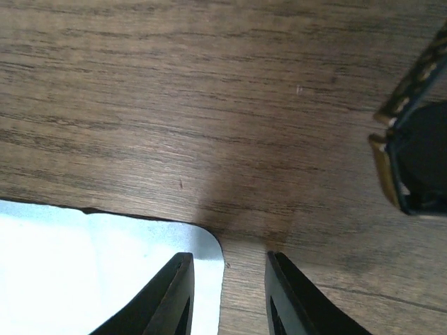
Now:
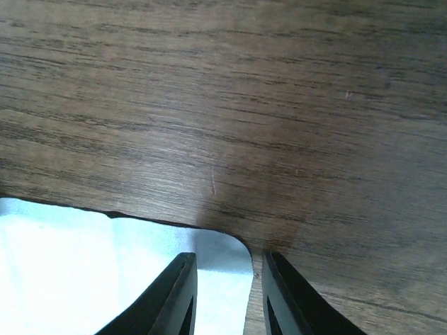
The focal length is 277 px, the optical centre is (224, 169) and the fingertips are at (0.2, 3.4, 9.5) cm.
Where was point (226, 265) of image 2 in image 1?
[197, 255]
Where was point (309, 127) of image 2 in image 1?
[265, 121]
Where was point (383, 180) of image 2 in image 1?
[337, 170]
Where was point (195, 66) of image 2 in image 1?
[157, 67]
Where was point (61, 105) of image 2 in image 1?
[33, 107]
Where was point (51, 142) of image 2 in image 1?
[26, 143]
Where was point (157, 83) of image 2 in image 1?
[122, 83]
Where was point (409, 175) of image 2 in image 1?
[360, 164]
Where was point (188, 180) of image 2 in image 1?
[157, 175]
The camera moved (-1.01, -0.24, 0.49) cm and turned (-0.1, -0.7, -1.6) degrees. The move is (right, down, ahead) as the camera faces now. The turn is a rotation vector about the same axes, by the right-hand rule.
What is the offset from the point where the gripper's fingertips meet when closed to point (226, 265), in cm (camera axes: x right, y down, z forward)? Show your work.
In image 1: (197, 255)
Lens distortion: small
Corrected for the turn = (197, 255) rotated by (0.1, 0.7, 1.6) degrees = (198, 254)
Shift in x = 198 - 226 = -28 px
Pixels from centre = 198 - 224 = -26 px
Depth = (focal length · move right - pixels from centre · move ahead) / shift = (277 · (-1.01) - (-26) · 0.49) / (-28) = (-279.77 - (-12.74)) / (-28) = -267.03 / (-28) = 9.5 cm
Right of the camera = (x - centre x) · depth / focal length = (226 - 224) · 9.5 / 277 = 0.1 cm
Down from the camera = (y - centre y) · depth / focal length = (265 - 169) · 9.5 / 277 = 3.3 cm
From the fingertips = (right, down, depth) - fingertips = (0.1, 3.3, 9.5) - (0.2, 3.4, 9.5) = (-0.1, -0.1, 0.0) cm
Would closing now pinch that exact spot? yes
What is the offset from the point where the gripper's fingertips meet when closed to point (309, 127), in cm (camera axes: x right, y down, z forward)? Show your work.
In image 1: (265, 121)
Lens distortion: small
Corrected for the turn = (265, 121) rotated by (0.1, 0.7, 1.6) degrees = (270, 122)
Shift in x = 270 - 309 = -39 px
Pixels from centre = 270 - 224 = 46 px
Depth = (focal length · move right - pixels from centre · move ahead) / shift = (277 · (-1.01) - 46 · 0.49) / (-39) = (-279.77 - 22.54) / (-39) = -302.31 / (-39) = 7.8 cm
Right of the camera = (x - centre x) · depth / focal length = (309 - 224) · 7.8 / 277 = 2.4 cm
Down from the camera = (y - centre y) · depth / focal length = (127 - 169) · 7.8 / 277 = -1.2 cm
From the fingertips = (right, down, depth) - fingertips = (2.4, -1.2, 7.8) - (0.2, 3.4, 9.5) = (2.2, -4.6, -1.7) cm
Would closing now pinch that exact spot? no
